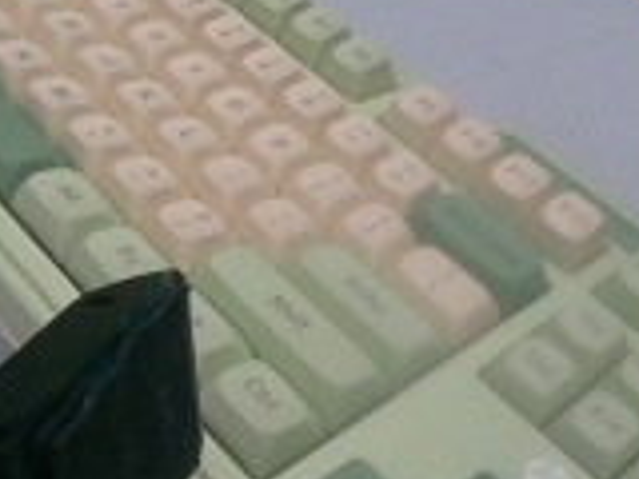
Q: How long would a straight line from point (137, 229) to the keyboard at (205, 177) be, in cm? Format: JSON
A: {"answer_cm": 2.2}
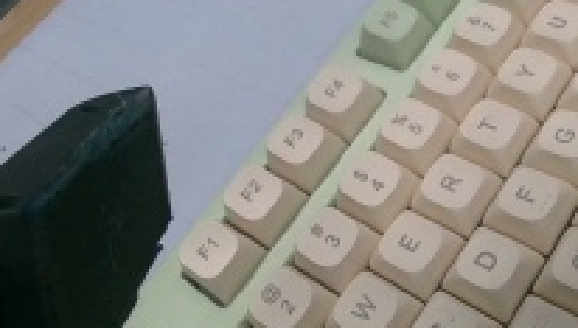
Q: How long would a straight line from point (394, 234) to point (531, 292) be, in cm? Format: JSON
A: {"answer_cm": 3.5}
